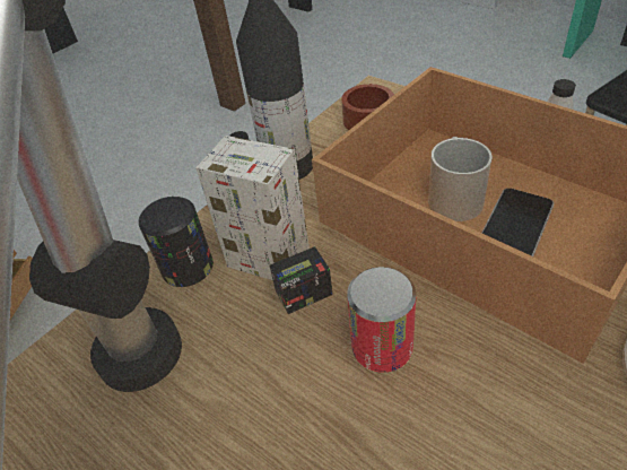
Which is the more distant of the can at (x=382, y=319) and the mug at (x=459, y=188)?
The mug.
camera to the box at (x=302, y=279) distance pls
0.664 metres.
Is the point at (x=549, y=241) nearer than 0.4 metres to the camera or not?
No.
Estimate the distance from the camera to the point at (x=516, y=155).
0.851 metres.
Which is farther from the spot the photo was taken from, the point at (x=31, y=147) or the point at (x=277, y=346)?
The point at (x=277, y=346).
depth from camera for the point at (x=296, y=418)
0.597 metres.
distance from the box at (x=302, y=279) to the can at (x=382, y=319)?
0.147 metres.
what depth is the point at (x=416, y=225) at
0.659 metres.
